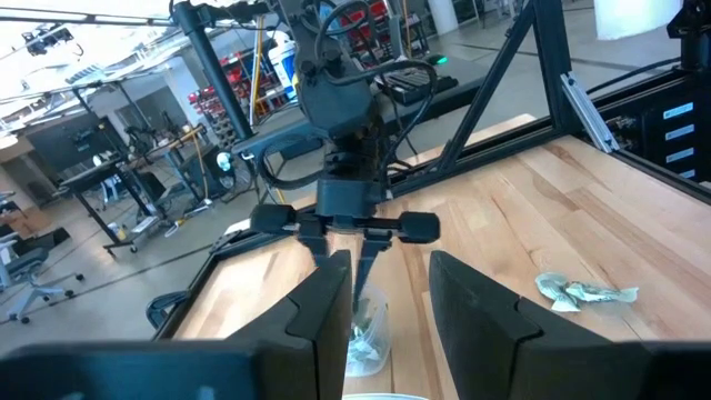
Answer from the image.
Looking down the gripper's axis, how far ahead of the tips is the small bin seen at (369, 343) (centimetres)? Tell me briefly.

17.0 cm.

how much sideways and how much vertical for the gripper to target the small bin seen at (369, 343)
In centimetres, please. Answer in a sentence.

That's 0.1 cm to the left and 17.9 cm down.

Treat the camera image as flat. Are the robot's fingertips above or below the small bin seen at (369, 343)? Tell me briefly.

In the camera image, the robot's fingertips are above the small bin seen at (369, 343).

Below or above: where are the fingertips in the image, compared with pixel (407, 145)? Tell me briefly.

In the image, the fingertips are below pixel (407, 145).

